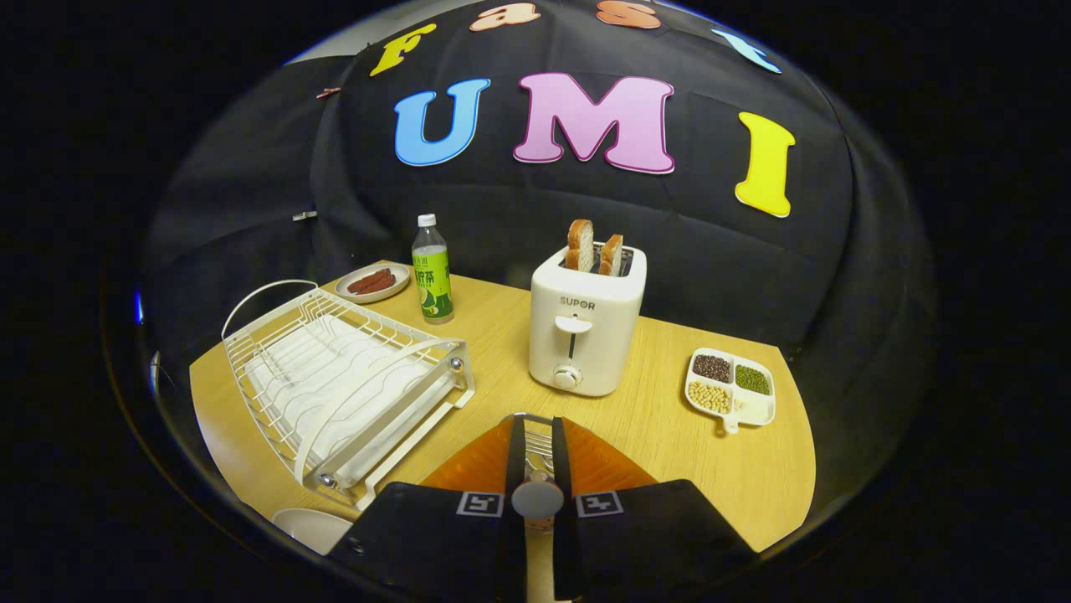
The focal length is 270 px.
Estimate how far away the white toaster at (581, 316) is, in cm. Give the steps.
True size ≈ 11.1 cm
Edges: (532, 310), (635, 324)
Apparent size = sqrt((635 - 532)^2 + (324 - 310)^2) = 104 px
Distance from the camera = focal length * true size / apparent size = 270 * 11.1 / 104 = 28.8 cm
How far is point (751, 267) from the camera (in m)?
0.488
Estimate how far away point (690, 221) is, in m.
0.486
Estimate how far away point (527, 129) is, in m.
0.464
